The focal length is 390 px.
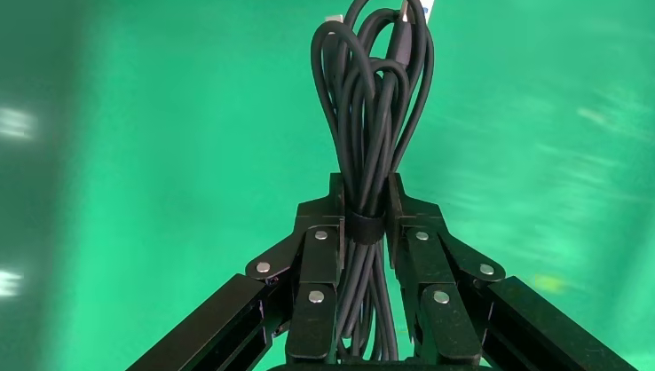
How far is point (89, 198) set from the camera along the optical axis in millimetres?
313

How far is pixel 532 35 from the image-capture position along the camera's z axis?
239mm

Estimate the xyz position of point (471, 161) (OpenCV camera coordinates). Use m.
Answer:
(0.102, -0.017, 0.269)

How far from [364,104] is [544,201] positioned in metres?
0.182

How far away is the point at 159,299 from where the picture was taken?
0.315m

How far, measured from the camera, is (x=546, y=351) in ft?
0.276

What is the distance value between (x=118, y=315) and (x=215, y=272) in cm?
9.9

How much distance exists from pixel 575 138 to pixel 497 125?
4.9 cm

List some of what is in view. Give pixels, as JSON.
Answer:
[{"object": "data cable", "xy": [371, 77]}]

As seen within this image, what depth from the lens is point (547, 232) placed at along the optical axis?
10.29 inches

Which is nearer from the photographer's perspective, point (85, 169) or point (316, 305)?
point (316, 305)

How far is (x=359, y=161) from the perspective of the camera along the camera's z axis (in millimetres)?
149

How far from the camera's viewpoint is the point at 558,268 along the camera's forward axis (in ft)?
0.867

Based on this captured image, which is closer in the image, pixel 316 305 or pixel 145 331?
pixel 316 305

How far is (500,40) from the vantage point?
246 mm

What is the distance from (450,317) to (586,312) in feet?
0.797

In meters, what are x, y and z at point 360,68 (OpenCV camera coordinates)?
(0.012, -0.041, 0.134)
